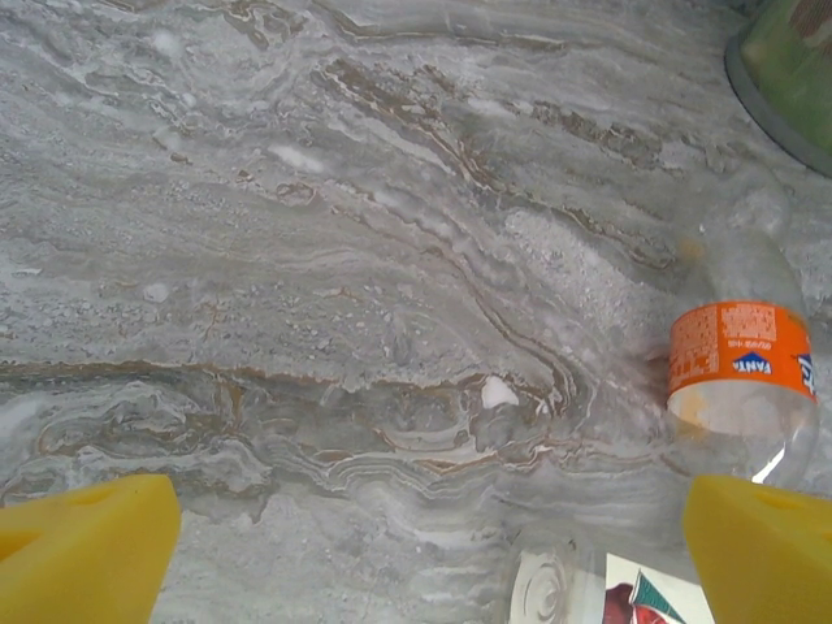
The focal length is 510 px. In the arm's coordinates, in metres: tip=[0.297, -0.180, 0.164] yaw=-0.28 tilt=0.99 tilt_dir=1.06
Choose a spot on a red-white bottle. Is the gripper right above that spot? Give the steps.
Red-white bottle: at (637, 601)
Going straight down, the gripper lands at: (319, 555)
Gap right in the image ≈ 0.105 m
Gap up in the image ≈ -0.017 m
Image right, in the arm's axes = (cos(yaw), sin(yaw)) = (cos(-0.28), sin(-0.28)) = (0.961, -0.276)
Image up, in the arm's axes = (-sin(yaw), cos(yaw)) = (0.276, 0.961)
Move = gap right × image right + gap up × image up = 0.105 × (0.961, -0.276) + (-0.017) × (0.276, 0.961) = (0.096, -0.045) m
Target = tip + move = (0.297, -0.180) + (0.096, -0.045) = (0.393, -0.225) m
Distance to move = √(0.096² + (-0.045)²) = 0.106 m
Lined up (within 0.02 m)? 0.106 ≥ 0.02, so no
